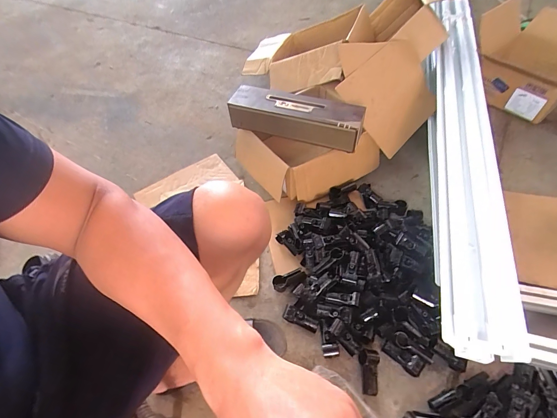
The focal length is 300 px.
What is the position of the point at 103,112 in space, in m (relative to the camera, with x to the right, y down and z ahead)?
(-0.787, -0.434, 1.377)

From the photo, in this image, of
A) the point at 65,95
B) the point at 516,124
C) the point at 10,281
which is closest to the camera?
the point at 10,281

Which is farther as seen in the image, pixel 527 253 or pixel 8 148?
pixel 527 253

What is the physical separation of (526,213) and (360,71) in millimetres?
628

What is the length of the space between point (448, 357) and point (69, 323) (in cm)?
68.3

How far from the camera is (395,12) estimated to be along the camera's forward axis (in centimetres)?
127.8

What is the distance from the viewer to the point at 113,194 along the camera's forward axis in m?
0.333

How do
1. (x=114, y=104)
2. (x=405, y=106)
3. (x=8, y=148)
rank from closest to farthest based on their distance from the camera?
1. (x=8, y=148)
2. (x=405, y=106)
3. (x=114, y=104)

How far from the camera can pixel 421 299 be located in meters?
0.681

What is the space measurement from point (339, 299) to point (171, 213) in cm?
44.9

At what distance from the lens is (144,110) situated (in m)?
1.357

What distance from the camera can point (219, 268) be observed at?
371mm

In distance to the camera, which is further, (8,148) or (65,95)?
(65,95)

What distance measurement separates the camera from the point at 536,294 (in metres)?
0.699

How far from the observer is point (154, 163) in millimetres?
1119

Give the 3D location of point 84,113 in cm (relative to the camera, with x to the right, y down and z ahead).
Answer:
(-88.1, -43.3, 138.6)

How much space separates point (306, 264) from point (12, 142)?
0.613m

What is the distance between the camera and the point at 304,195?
96.8 centimetres

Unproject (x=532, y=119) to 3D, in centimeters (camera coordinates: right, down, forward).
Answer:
(96.7, -33.9, 115.1)

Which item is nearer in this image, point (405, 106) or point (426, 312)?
point (426, 312)

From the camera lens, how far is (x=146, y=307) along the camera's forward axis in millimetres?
278

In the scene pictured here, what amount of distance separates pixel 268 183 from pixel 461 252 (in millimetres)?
532

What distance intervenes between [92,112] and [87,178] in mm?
1321
